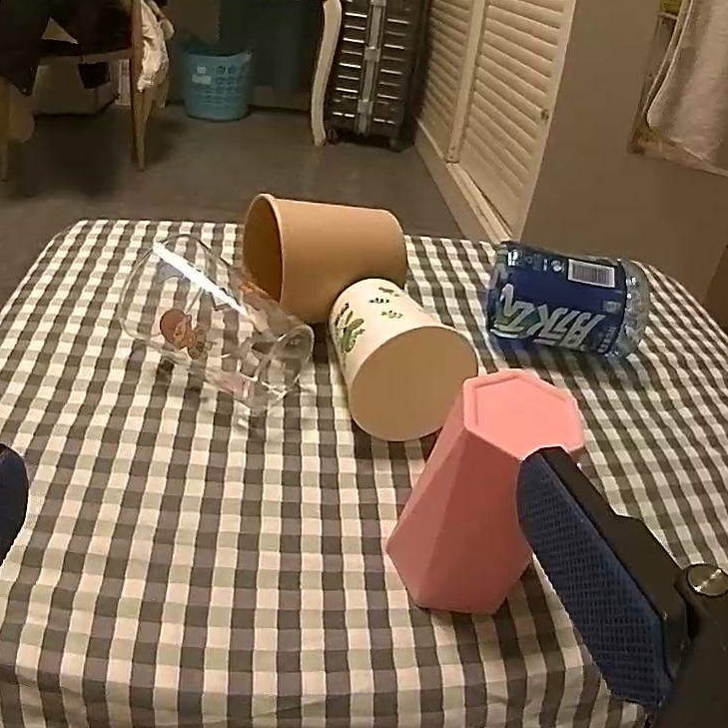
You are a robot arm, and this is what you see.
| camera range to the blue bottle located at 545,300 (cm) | 36.9 |
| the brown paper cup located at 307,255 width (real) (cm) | 7.5 |
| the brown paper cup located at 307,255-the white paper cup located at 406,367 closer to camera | white paper cup |
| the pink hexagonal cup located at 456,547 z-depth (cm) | 21.2 |
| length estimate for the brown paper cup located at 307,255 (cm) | 11.3 |
